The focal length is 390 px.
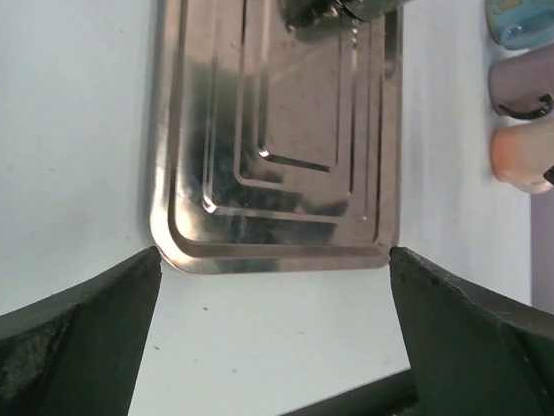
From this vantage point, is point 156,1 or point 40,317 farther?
point 156,1

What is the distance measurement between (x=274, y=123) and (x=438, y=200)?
0.255m

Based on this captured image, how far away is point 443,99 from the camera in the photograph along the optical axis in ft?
1.564

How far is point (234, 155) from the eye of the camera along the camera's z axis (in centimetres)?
28.1

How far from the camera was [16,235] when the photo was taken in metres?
0.197

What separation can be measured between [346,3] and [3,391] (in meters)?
0.377

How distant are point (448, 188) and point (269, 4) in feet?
1.012

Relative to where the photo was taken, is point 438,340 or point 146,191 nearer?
point 438,340

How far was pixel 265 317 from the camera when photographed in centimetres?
29.5

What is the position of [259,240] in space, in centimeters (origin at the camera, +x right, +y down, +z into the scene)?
(-1.3, 2.4, 29.2)

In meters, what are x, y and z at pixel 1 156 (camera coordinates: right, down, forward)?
(-0.137, -0.026, 0.193)

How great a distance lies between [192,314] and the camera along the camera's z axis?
0.258 m

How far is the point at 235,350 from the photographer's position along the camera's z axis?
0.278 m

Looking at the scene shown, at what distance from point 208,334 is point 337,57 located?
0.261 m

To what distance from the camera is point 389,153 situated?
1.297ft

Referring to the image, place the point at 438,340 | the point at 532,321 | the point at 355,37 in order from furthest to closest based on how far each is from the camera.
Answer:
1. the point at 355,37
2. the point at 438,340
3. the point at 532,321

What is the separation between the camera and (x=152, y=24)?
244 mm

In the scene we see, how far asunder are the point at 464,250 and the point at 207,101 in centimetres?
39.3

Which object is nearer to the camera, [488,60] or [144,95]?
[144,95]

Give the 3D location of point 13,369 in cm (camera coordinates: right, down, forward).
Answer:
(-4.6, 2.8, 6.8)

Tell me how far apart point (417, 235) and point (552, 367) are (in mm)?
388

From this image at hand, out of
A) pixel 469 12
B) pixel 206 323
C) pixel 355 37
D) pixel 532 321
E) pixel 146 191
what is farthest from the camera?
pixel 469 12

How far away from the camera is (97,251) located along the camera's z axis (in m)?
0.221
